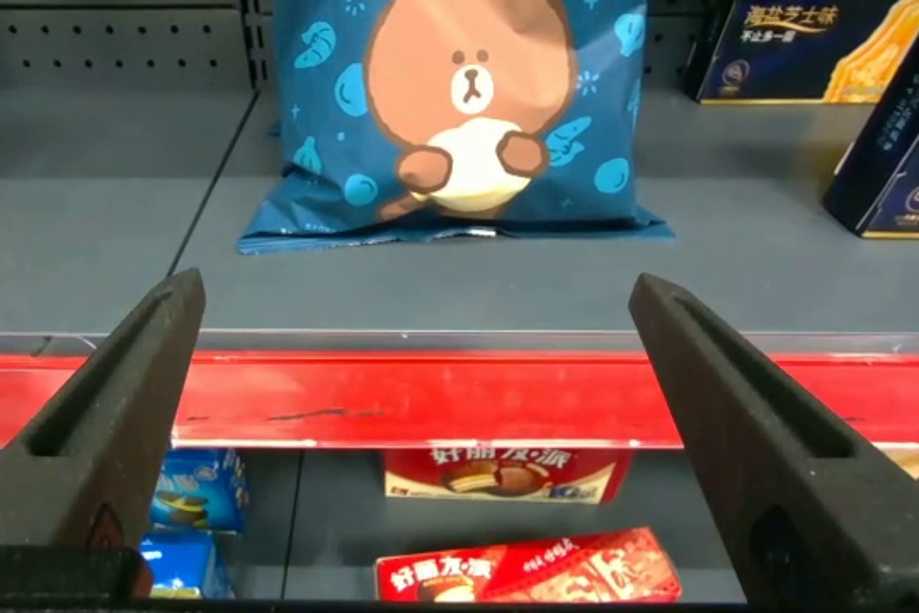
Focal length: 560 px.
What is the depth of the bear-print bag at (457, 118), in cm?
27.1
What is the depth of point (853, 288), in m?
0.253
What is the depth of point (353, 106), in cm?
25.7
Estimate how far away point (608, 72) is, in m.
0.255
